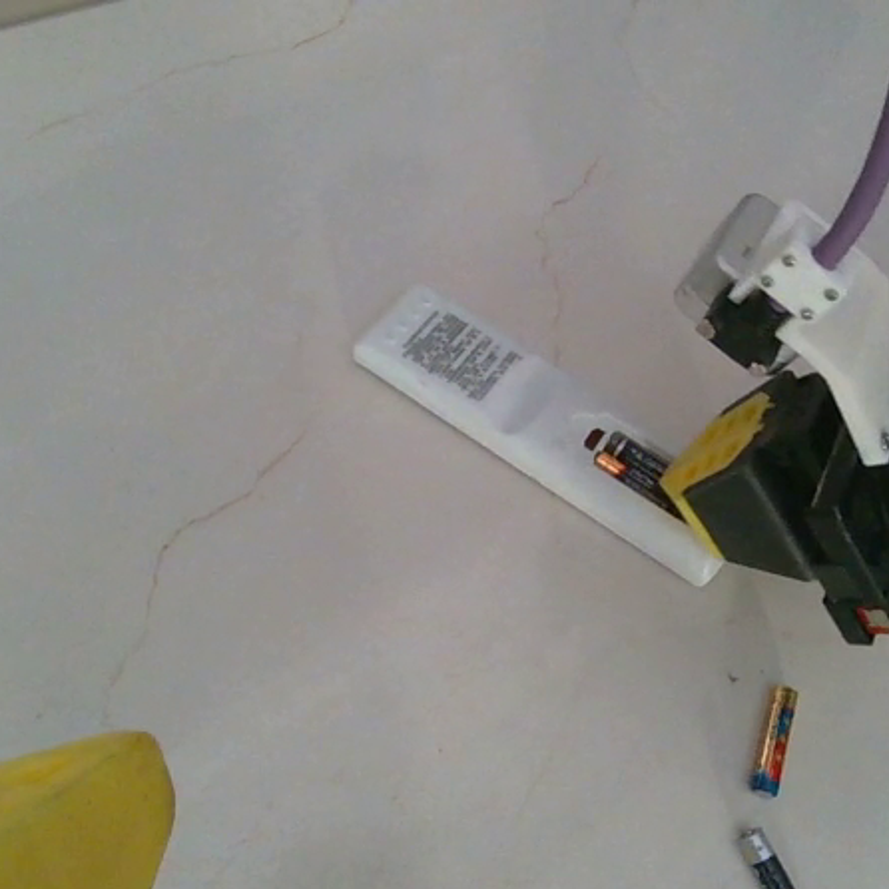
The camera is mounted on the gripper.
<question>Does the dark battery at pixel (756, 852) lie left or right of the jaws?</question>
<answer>right</answer>
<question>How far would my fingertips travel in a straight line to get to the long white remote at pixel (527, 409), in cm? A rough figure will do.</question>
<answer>approx. 25 cm</answer>
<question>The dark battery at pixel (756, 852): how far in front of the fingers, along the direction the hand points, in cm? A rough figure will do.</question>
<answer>approx. 13 cm</answer>
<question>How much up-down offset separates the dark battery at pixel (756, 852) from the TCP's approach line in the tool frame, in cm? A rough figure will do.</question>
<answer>down: 18 cm</answer>
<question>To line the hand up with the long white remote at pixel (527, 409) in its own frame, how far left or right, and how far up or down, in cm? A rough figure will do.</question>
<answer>left: 1 cm; down: 5 cm</answer>
